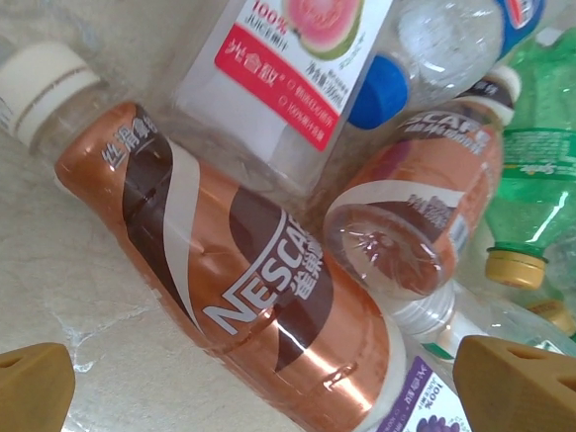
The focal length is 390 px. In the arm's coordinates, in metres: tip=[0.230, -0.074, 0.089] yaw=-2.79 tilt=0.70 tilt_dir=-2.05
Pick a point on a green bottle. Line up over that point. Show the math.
Green bottle: pixel (533, 207)
Spot straight below the gripper: (214, 330)
Offset right in the image ~ 0.206 m
Offset up in the image ~ 0.039 m
Image right, in the arm's axes = (cos(yaw), sin(yaw)) = (cos(-2.79), sin(-2.79)) = (-0.939, -0.344)
Image up, in the arm's axes = (-sin(yaw), cos(yaw)) = (0.344, -0.939)
Move = offset right * image right + offset up * image up = 0.206 * (-0.939, -0.344) + 0.039 * (0.344, -0.939) = (-0.180, -0.107) m
Target = tip + move = (0.230, -0.074) + (-0.180, -0.107) = (0.050, -0.181) m
Length of the move = sqrt((-0.180)**2 + (-0.107)**2) = 0.209 m
Lined up before the move (within 0.02 m)? 0.209 >= 0.02, so no
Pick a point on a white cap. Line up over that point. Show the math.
White cap: pixel (46, 73)
Spot straight below the gripper: (214, 330)
Offset right in the image ~ -0.043 m
Offset up in the image ~ 0.074 m
Image right, in the arm's axes = (cos(yaw), sin(yaw)) = (cos(-2.79), sin(-2.79)) = (-0.939, -0.344)
Image up, in the arm's axes = (-sin(yaw), cos(yaw)) = (0.344, -0.939)
Move = offset right * image right + offset up * image up = -0.043 * (-0.939, -0.344) + 0.074 * (0.344, -0.939) = (0.066, -0.055) m
Target = tip + move = (0.230, -0.074) + (0.066, -0.055) = (0.296, -0.129) m
Length of the move = sqrt(0.066**2 + (-0.055)**2) = 0.086 m
Lined up before the move (within 0.02 m)? 0.086 >= 0.02, so no
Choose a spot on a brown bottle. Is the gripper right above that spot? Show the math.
Brown bottle: pixel (247, 284)
Spot straight below the gripper: (214, 330)
Offset right in the image ~ 0.007 m
Offset up in the image ~ 0.014 m
Image right, in the arm's axes = (cos(yaw), sin(yaw)) = (cos(-2.79), sin(-2.79)) = (-0.939, -0.344)
Image up, in the arm's axes = (-sin(yaw), cos(yaw)) = (0.344, -0.939)
Move = offset right * image right + offset up * image up = 0.007 * (-0.939, -0.344) + 0.014 * (0.344, -0.939) = (-0.002, -0.016) m
Target = tip + move = (0.230, -0.074) + (-0.002, -0.016) = (0.228, -0.090) m
Length of the move = sqrt((-0.002)**2 + (-0.016)**2) = 0.016 m
Lined up (within 0.02 m)? 0.016 < 0.02, so yes
